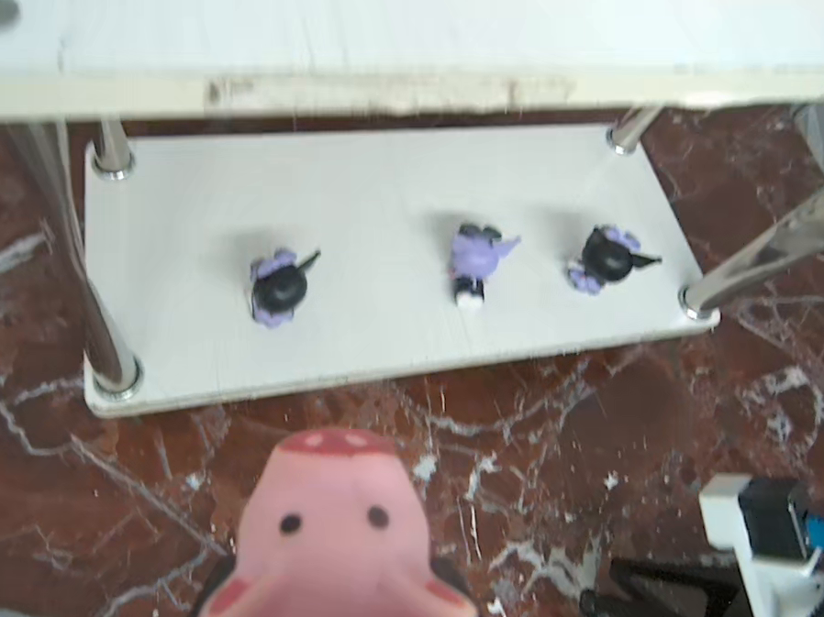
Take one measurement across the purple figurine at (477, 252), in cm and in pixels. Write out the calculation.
Physical size ~ 5.5 cm
Endpoints: (454, 292), (493, 227)
Size in the image = sqrt((493 - 454)**2 + (292 - 227)**2) = 76 px
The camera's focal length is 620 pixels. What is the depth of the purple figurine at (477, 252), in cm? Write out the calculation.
Depth = focal length * physical size / size in the image = 620 * 5.5 / 76 = 44.9 cm
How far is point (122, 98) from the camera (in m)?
0.162
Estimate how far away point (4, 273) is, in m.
0.481
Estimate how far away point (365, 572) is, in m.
0.076
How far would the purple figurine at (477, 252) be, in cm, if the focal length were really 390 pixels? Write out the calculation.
Depth = focal length * physical size / size in the image = 390 * 5.5 / 76 = 28.2 cm
